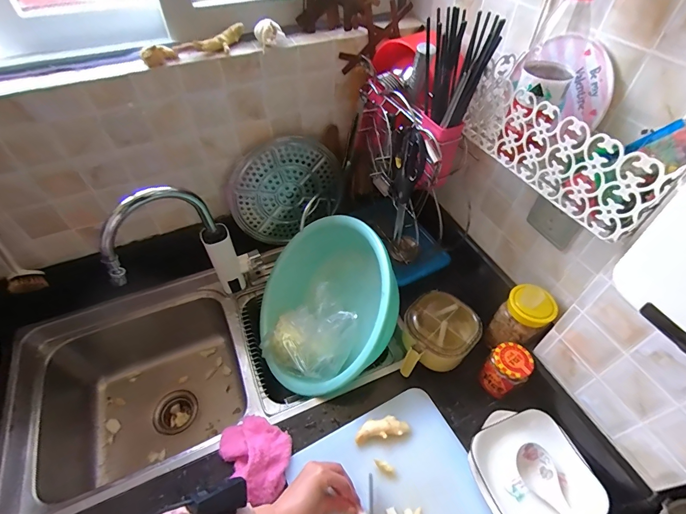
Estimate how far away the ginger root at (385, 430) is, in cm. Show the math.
Opposite edges: (354, 438), (409, 425)
Physical span ~ 10.0 cm
Apparent span = sqrt((409 - 354)**2 + (438 - 425)**2) = 57 px
Focal length ~ 360 px
Distance from the camera = focal length * physical span / apparent span = 360 * 10.0 / 57 = 63.2 cm
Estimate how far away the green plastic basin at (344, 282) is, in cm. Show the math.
Opposite edges: (329, 215), (329, 394)
Physical span ~ 39.2 cm
Apparent span = 394 - 215 = 179 px
Distance from the camera = focal length * physical span / apparent span = 360 * 39.2 / 179 = 78.8 cm
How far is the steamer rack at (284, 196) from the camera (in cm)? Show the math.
Opposite edges: (233, 219), (335, 156)
Physical span ~ 28.7 cm
Apparent span = sqrt((335 - 233)**2 + (219 - 156)**2) = 120 px
Distance from the camera = focal length * physical span / apparent span = 360 * 28.7 / 120 = 86.1 cm
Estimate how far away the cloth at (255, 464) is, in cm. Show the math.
Opposite edges: (254, 415), (254, 506)
Physical span ~ 15.7 cm
Apparent span = 506 - 415 = 91 px
Distance from the camera = focal length * physical span / apparent span = 360 * 15.7 / 91 = 62.1 cm
